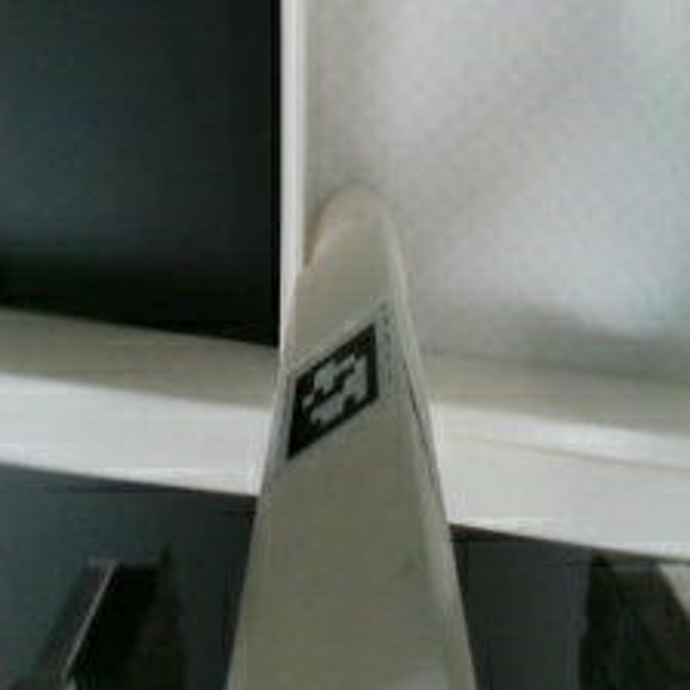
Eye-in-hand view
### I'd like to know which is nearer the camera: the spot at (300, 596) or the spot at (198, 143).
spot at (300, 596)

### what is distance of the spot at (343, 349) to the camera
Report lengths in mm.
99

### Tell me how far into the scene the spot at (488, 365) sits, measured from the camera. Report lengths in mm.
194

